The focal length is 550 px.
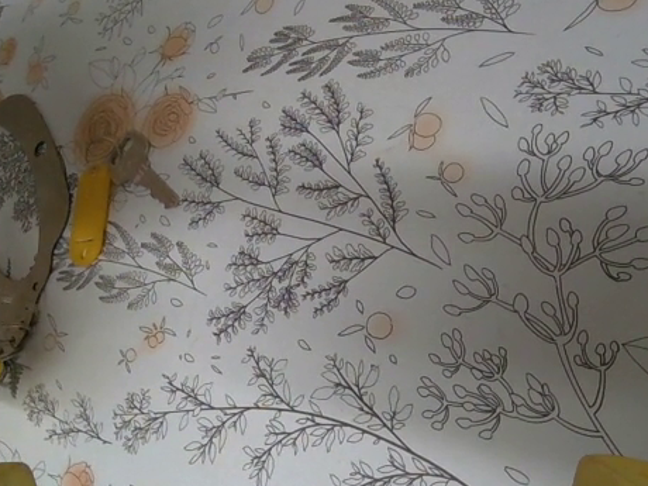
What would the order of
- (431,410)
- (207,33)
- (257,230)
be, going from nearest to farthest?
(431,410), (257,230), (207,33)

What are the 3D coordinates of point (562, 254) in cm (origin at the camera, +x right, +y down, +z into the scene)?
(6.9, 0.3, 16.1)

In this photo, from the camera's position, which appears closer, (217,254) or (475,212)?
(475,212)

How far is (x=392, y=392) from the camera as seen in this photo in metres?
0.171

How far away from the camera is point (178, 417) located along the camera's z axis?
20.4 cm

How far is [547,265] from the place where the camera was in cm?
16.2

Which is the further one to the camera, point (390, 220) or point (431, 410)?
point (390, 220)

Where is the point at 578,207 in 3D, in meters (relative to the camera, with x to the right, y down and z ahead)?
(0.073, -0.010, 0.163)

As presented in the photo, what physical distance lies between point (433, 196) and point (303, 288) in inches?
2.14

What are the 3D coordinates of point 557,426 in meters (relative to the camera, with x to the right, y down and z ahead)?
(0.064, 0.050, 0.150)

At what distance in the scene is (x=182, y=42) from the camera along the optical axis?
25.7 centimetres

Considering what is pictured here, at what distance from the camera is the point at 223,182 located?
0.734 ft

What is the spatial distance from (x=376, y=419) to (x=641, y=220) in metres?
0.095

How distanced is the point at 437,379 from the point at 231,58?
159mm

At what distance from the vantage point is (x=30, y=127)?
29.4cm

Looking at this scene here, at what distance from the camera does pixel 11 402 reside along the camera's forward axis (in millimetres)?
247

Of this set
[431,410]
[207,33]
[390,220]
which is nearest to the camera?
[431,410]

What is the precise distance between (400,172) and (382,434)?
8.6 centimetres

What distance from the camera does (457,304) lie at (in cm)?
17.0

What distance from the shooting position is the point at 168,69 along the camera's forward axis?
256 mm

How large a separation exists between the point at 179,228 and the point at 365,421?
111 mm

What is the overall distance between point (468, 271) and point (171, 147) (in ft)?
0.465

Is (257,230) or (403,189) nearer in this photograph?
(403,189)
